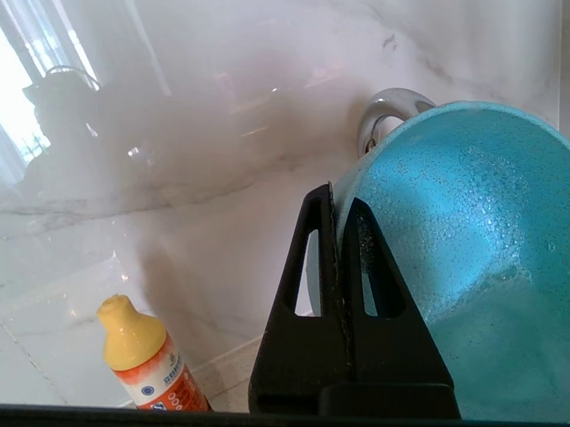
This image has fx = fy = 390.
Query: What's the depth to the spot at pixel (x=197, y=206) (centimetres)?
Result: Somewhere near 45.1 cm.
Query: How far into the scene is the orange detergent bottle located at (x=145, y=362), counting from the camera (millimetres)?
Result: It's about 348 mm away.
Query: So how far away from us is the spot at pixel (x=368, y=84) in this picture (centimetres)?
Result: Somewhere near 47.5 cm.
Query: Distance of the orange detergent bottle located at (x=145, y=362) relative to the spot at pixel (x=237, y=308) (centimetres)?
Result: Around 17.0 cm, point to point.
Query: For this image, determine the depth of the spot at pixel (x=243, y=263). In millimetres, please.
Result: Roughly 489 mm from the viewpoint.
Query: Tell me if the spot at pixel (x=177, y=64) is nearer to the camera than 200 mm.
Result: No.
